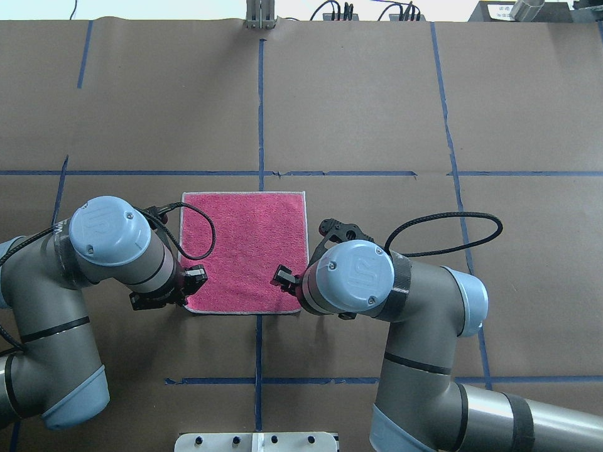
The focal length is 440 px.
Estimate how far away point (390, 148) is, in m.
0.924
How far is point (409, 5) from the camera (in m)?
1.131
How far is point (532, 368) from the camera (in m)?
0.765
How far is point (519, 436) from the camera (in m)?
0.459
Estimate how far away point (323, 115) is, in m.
0.944
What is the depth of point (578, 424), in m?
0.467
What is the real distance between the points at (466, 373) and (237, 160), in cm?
58.4
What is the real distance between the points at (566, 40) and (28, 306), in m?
1.215
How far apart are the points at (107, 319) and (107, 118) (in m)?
0.428
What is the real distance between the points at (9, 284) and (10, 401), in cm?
12.4
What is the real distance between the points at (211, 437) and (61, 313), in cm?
35.6
